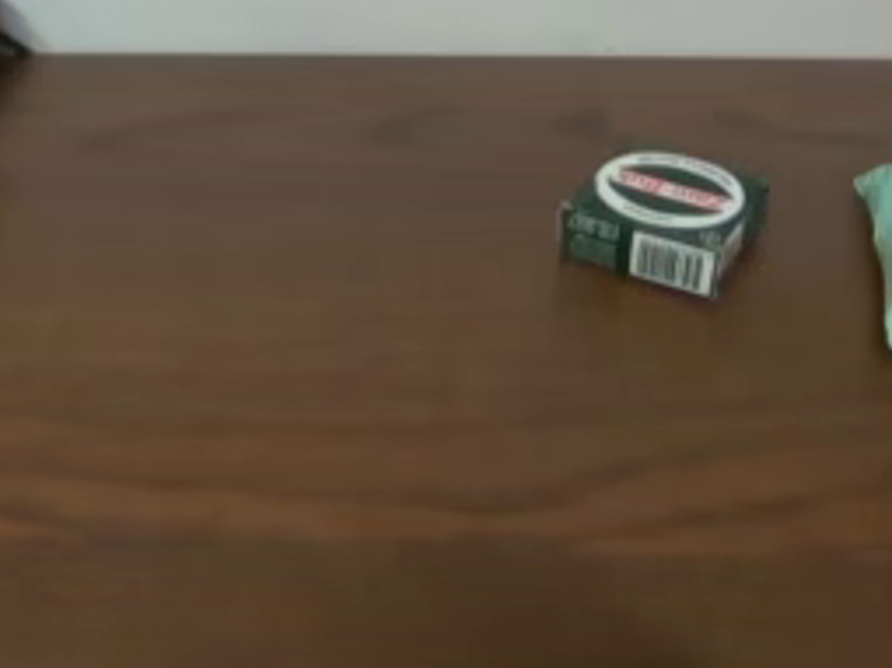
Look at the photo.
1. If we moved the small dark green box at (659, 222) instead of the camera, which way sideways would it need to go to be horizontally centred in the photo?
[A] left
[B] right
[A]
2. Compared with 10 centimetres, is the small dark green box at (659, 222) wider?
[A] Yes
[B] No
[B]
